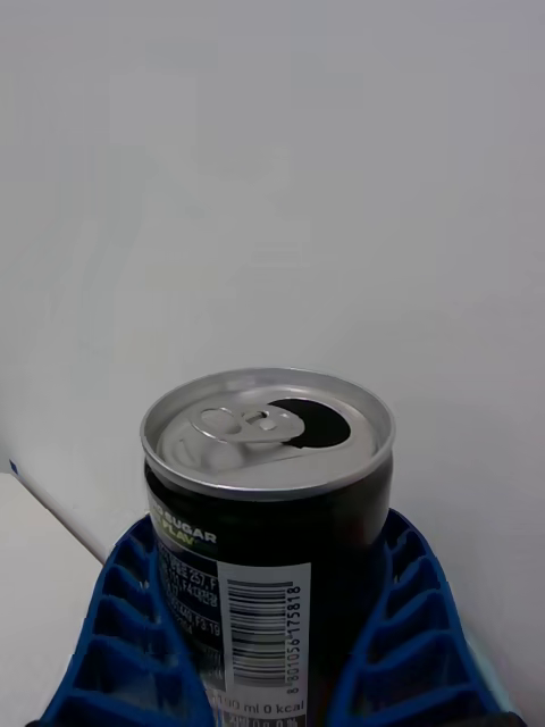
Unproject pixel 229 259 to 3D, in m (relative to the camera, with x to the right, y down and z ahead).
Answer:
(-0.021, -0.061, 0.253)

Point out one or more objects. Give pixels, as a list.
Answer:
- small silver-topped black metal can (269, 517)

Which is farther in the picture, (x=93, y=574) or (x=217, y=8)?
(x=93, y=574)

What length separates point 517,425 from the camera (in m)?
0.175

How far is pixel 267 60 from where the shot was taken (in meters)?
0.202

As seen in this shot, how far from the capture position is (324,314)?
221mm

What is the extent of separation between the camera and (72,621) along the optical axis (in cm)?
44.8

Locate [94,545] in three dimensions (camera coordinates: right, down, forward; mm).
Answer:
(-208, 215, 533)

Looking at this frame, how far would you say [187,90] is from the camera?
0.238 metres

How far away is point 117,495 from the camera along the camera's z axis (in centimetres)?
44.9

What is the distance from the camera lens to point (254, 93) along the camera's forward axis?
0.694 ft

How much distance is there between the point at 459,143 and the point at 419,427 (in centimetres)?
11.7

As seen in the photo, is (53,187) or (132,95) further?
(53,187)

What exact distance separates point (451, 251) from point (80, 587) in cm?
50.8

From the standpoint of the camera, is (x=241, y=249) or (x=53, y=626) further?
(x=53, y=626)

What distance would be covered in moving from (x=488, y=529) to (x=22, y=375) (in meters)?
0.525

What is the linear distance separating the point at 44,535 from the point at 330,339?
51.0cm

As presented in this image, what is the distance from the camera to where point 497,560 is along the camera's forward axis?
0.196 metres
